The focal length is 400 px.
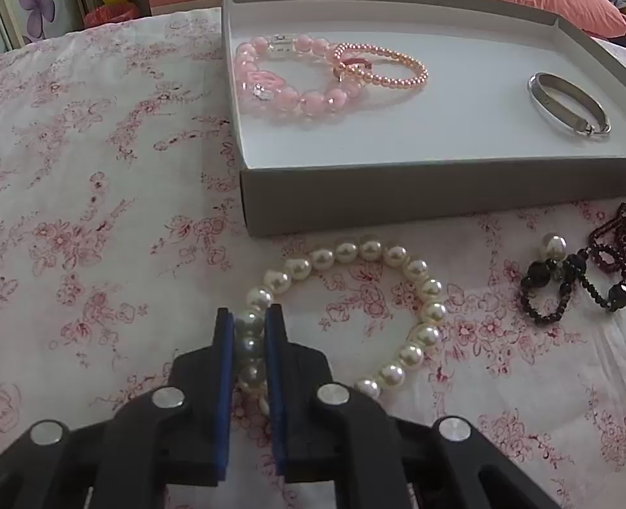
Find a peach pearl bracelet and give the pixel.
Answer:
[386,70]

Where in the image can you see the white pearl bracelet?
(424,291)

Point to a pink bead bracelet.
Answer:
(290,89)

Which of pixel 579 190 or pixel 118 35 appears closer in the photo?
pixel 579 190

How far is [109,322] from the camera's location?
12.7 cm

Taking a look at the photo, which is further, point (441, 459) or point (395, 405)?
point (395, 405)

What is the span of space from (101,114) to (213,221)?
0.11m

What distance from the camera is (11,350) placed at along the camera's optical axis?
0.11 metres

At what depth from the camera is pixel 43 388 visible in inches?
4.29

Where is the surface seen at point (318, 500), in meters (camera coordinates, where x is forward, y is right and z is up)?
(0.101, 0.004, -0.073)

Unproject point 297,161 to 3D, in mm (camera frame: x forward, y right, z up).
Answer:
(177, -7, 42)

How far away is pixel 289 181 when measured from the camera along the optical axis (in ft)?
0.42

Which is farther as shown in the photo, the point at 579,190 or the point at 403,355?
the point at 579,190

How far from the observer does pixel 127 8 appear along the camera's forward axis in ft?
4.78

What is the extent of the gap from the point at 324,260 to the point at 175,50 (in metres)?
0.20

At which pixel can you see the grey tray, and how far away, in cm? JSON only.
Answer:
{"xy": [464, 189], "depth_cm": 14.8}

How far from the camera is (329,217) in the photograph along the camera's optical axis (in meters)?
0.15

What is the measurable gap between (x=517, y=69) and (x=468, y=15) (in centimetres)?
7.3

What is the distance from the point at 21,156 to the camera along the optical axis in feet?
0.57

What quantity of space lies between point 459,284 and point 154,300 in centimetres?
11.5

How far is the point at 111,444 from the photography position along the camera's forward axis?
56 mm
